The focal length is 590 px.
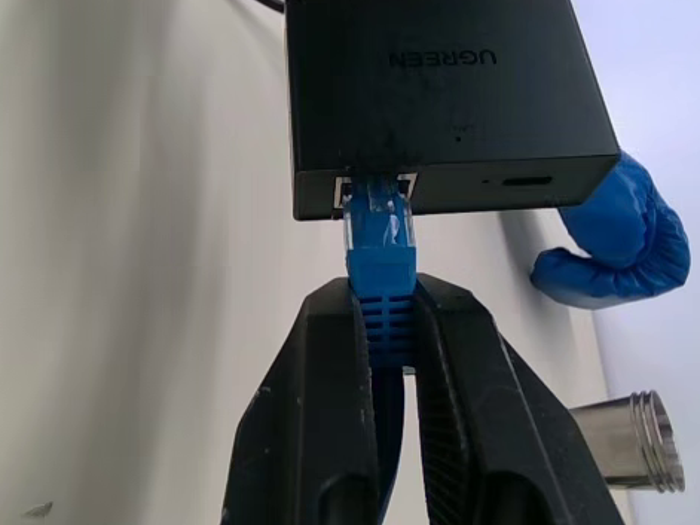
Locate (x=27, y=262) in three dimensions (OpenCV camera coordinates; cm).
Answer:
(-8.5, 0.0, 15.0)

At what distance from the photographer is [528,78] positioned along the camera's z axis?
112 mm

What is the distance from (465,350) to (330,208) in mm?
42

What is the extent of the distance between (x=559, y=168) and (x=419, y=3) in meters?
0.043

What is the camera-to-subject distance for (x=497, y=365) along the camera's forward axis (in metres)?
0.071

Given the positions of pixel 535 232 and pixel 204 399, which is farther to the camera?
pixel 535 232

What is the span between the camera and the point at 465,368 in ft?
0.230

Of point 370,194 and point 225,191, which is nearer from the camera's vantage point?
point 370,194

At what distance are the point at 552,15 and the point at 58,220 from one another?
13.7 centimetres

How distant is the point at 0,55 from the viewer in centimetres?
16.0

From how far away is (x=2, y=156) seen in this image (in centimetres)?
15.2

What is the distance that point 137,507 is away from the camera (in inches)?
6.11

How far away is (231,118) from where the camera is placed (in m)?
0.246

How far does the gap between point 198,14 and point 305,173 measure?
0.604 feet

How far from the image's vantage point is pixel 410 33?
0.113 m

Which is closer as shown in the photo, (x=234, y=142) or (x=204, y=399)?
(x=204, y=399)

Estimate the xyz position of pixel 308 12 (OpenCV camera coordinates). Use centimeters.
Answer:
(-0.8, -4.9, 11.3)
